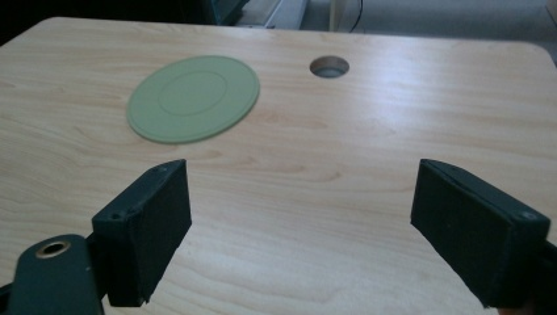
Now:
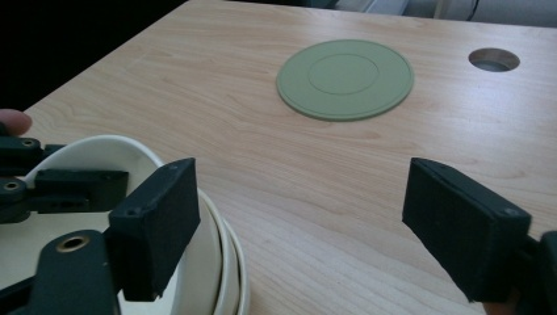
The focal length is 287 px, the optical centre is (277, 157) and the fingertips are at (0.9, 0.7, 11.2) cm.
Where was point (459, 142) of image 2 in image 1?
[290, 151]
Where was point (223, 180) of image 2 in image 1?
[56, 225]
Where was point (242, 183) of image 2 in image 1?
[77, 225]
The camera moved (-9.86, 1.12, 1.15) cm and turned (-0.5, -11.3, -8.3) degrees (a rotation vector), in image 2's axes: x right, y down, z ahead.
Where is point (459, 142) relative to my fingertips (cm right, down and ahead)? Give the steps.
In image 1: (290, 151)
Lens distortion: small
Without the rotation = (290, 151) rotated by (0.5, 11.3, 8.3) degrees = (349, 154)
Disparity in x = 349 - 459 = -110 px
Pixels from centre = 349 - 277 = 72 px
Depth = (focal length * move right - pixels from centre * move ahead) / disparity = (287 * (-9.86) - 72 * 1.15) / (-110) = (-2829.82 - 82.8) / (-110) = -2912.62 / (-110) = 26.5 cm
Right of the camera = (x - centre x) * depth / focal length = (459 - 277) * 26.5 / 287 = 16.8 cm
Down from the camera = (y - centre y) * depth / focal length = (142 - 157) * 26.5 / 287 = -1.4 cm
Offset = (right, down, depth) - fingertips = (16.8, -1.4, 26.5) - (0.9, 0.7, 11.2) = (15.9, -2.1, 15.3) cm
If I closed now, would that point be between the fingertips? no
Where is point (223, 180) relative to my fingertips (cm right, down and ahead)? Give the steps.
In image 1: (56, 225)
Lens distortion: small
Without the rotation = (56, 225) rotated by (0.5, 11.3, 8.3) degrees = (129, 190)
Disparity in x = 129 - 223 = -94 px
Pixels from centre = 129 - 277 = -148 px
Depth = (focal length * move right - pixels from centre * move ahead) / disparity = (287 * (-9.86) - (-148) * 1.15) / (-94) = (-2829.82 - (-170.2)) / (-94) = -2659.62 / (-94) = 28.3 cm
Right of the camera = (x - centre x) * depth / focal length = (223 - 277) * 28.3 / 287 = -5.3 cm
Down from the camera = (y - centre y) * depth / focal length = (180 - 157) * 28.3 / 287 = 2.3 cm
Offset = (right, down, depth) - fingertips = (-5.3, 2.3, 28.3) - (0.9, 0.7, 11.2) = (-6.2, 1.6, 17.1) cm
If I closed now, would that point be between the fingertips? no
